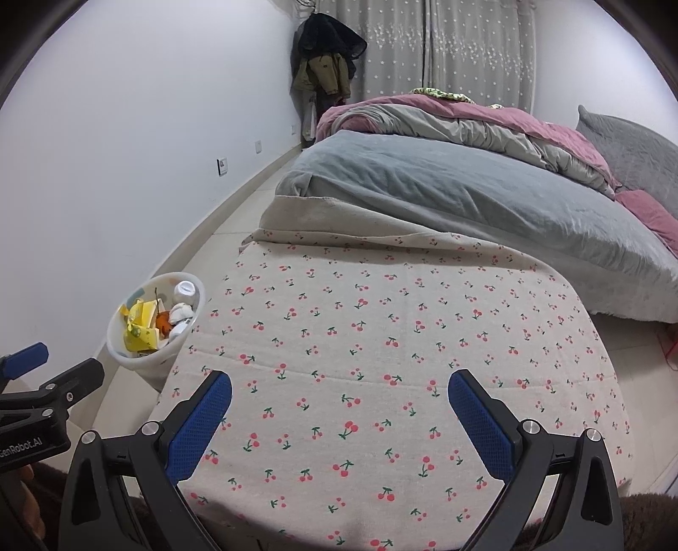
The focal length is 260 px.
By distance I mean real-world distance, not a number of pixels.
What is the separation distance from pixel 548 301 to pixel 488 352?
174 mm

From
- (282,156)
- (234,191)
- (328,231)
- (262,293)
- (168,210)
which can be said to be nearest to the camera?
(262,293)

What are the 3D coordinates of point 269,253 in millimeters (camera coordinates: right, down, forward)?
(-109, -68, 391)

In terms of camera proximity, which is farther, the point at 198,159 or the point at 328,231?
the point at 198,159

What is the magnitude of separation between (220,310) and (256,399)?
0.14 meters

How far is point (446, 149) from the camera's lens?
0.69m

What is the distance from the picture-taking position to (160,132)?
0.63 meters

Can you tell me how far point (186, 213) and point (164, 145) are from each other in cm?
31.1

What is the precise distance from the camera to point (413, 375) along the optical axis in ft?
0.79

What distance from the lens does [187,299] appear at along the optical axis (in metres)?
0.35

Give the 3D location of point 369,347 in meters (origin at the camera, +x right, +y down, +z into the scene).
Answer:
(0.032, 0.052, 0.269)

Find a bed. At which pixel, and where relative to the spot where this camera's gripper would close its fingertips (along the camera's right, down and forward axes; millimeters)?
[487,191], offset (256, -220, 241)

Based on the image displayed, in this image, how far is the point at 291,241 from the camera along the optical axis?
399mm

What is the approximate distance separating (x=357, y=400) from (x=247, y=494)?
5.16 inches

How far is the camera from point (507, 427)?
63 mm

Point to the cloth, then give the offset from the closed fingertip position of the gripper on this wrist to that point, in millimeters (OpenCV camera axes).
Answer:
[382,360], offset (42, 27, 127)

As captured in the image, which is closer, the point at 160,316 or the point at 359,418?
the point at 359,418

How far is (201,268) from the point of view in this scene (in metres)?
0.91

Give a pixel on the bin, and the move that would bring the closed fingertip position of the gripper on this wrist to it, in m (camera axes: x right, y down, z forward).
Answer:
(140, 363), offset (-0.249, 0.045, 0.120)

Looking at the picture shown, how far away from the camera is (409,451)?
18.7 cm
